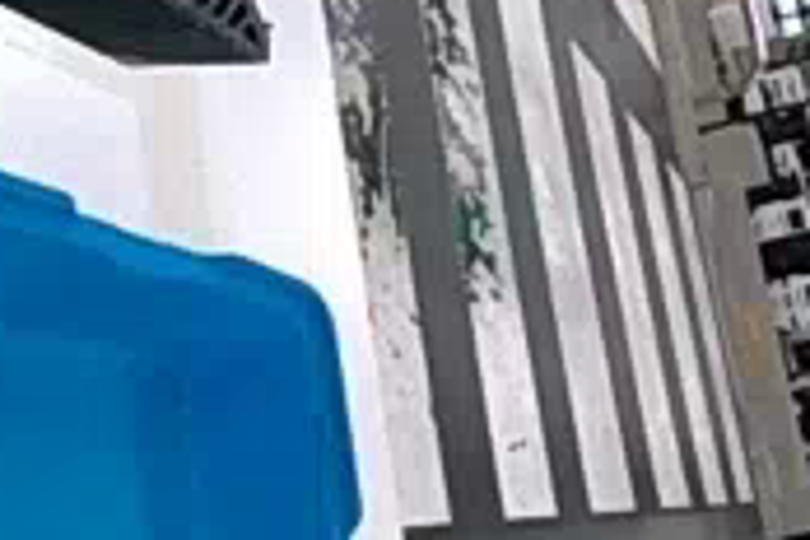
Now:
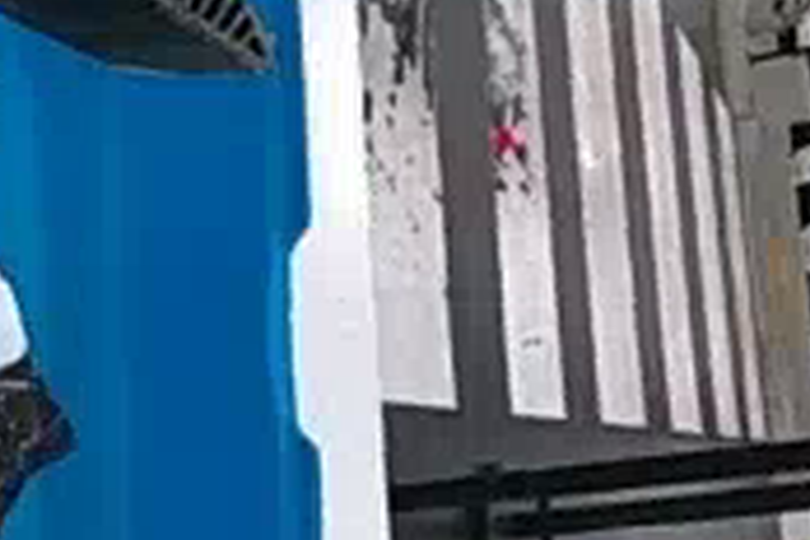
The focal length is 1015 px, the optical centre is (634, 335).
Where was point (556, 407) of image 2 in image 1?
[547, 505]
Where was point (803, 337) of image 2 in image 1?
[779, 392]
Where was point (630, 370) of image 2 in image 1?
[615, 456]
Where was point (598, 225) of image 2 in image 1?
[570, 318]
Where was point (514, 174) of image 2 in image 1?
[485, 284]
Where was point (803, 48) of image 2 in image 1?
[750, 115]
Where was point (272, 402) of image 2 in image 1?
out of view
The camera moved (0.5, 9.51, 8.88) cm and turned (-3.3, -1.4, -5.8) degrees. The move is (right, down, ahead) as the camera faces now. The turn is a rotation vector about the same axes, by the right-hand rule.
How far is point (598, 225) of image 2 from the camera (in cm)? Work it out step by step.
Match in image 1: (570, 318)
Lens distortion: small
With the camera's turn undone = (570, 318) rotated by (3.3, 1.4, 5.8) degrees = (600, 254)
Disparity in y = 254 - 225 = 29 px
Pixels from centre = 254 - 335 = -81 px
Depth = (focal length * move down - pixels from centre * move ahead) / disparity = (1015 * 9.51 - (-81) * 8.88) / 29 = (9652.65 - (-719.28)) / 29 = 10371.93 / 29 = 357.7 cm
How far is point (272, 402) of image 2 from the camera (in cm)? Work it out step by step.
Match in image 1: out of view, so can't triangulate
Estimated depth ~ 38.6 cm
